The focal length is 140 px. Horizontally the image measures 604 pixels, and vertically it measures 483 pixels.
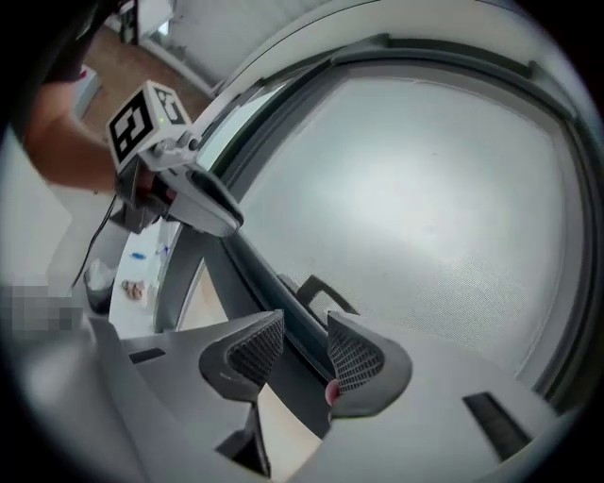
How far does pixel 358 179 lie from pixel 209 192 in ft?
0.792

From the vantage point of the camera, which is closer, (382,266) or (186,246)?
(382,266)

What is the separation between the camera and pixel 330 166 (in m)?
0.276

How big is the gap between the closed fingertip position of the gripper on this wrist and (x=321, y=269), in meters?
0.125

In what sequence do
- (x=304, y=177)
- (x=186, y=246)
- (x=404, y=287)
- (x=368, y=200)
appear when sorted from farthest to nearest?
(x=186, y=246) → (x=304, y=177) → (x=368, y=200) → (x=404, y=287)

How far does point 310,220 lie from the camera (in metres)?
0.264

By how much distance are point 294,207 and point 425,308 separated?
0.280 m

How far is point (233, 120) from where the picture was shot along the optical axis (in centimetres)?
101.4

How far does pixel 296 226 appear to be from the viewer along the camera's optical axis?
0.276 meters

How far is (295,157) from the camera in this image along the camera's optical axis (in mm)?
340

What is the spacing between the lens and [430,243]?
6.22 inches

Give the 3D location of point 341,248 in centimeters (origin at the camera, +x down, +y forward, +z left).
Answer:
(1.0, 22.1, -5.6)

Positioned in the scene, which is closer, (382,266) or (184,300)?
(382,266)

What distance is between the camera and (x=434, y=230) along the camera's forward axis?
15.9 cm

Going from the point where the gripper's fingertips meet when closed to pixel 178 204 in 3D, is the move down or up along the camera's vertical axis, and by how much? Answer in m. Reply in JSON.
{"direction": "up", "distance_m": 0.091}

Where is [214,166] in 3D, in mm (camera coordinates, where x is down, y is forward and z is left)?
(-236, 371, 284)

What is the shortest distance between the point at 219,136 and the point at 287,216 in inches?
61.20

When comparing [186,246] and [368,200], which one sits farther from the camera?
[186,246]

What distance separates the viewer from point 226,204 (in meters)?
0.176

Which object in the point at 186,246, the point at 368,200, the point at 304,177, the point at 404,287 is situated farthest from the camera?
the point at 186,246

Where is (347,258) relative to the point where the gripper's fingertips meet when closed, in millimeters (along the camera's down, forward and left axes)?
(-27, 105, -71)

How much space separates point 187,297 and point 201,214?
0.605 meters

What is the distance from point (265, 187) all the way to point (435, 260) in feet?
1.289

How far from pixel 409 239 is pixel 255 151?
0.464 metres

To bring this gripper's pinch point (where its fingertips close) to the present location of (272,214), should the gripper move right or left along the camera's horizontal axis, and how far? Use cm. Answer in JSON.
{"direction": "left", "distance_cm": 7.0}

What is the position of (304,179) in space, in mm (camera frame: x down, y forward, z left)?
(-138, 301, 3)

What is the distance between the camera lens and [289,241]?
0.903 feet
